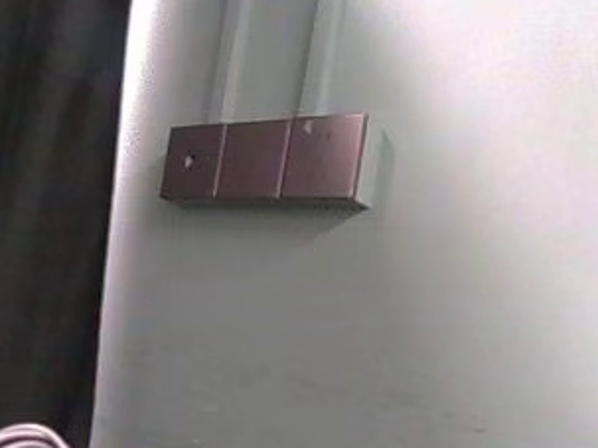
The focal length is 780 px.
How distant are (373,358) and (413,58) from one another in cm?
30.1

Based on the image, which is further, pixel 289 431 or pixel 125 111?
pixel 125 111

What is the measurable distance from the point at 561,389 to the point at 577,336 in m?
0.046

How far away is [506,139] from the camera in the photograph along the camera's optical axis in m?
0.740

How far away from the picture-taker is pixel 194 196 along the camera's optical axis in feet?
2.907

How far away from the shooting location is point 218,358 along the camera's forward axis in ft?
2.837

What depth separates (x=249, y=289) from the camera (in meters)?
0.861

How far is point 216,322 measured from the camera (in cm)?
87.5

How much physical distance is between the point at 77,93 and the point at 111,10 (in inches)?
4.50

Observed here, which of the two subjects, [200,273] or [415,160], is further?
[200,273]

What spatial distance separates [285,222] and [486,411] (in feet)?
0.964

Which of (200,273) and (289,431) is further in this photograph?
(200,273)

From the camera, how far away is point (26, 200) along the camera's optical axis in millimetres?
894

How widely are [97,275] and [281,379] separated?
253 mm

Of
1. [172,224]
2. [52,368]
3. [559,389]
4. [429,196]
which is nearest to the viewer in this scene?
[559,389]

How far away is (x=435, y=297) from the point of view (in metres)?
0.743

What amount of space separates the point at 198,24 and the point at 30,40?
0.661ft

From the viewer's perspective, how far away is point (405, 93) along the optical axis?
0.807 metres

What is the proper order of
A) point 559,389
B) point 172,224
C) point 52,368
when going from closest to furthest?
point 559,389, point 52,368, point 172,224

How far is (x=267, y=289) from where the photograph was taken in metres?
0.847

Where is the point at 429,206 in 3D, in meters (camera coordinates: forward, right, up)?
(0.766, 0.123, 0.015)

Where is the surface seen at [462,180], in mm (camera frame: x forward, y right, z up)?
(754, 151, 39)

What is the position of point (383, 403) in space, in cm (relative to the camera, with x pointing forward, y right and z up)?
(74.4, 8.1, -17.3)
